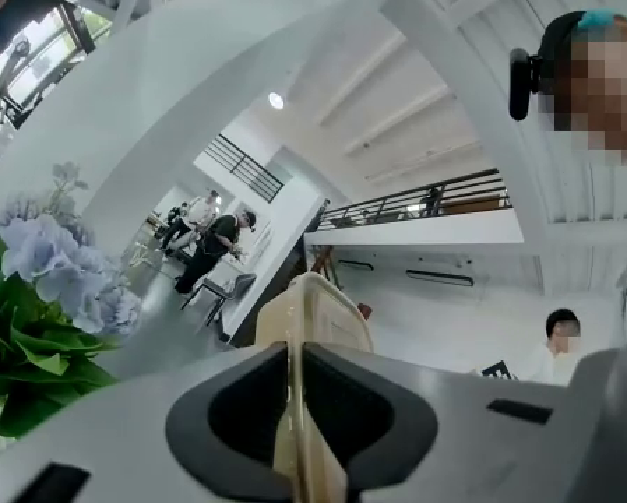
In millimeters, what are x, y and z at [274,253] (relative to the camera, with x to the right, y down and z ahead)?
(-459, 27, 2453)

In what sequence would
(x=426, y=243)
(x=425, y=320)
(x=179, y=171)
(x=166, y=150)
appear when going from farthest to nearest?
1. (x=425, y=320)
2. (x=426, y=243)
3. (x=179, y=171)
4. (x=166, y=150)

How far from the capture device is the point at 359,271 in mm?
4803

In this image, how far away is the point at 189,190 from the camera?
4820 millimetres

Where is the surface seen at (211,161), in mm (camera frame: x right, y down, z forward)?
(-2711, -2419, 4980)

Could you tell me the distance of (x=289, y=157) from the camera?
5.860 meters

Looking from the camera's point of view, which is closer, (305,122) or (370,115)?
(370,115)

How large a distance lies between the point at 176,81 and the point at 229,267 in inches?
101.19

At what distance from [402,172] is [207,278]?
5525 millimetres

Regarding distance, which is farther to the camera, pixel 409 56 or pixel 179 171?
pixel 409 56

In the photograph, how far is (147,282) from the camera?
81.38 inches

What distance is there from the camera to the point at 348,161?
6.304m

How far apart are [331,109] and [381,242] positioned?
421.2 cm

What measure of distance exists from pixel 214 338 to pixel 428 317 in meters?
3.072

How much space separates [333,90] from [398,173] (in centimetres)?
290.5

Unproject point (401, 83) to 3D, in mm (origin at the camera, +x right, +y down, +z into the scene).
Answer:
(2045, -3720, 3788)

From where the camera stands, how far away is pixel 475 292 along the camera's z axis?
2.794 meters

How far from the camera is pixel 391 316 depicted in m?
3.604

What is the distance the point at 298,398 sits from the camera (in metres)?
0.106

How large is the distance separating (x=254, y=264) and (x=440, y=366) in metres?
2.944

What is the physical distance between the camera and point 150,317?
5.079 feet

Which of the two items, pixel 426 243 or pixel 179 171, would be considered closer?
pixel 179 171

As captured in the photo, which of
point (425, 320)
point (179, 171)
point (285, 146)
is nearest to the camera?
point (179, 171)
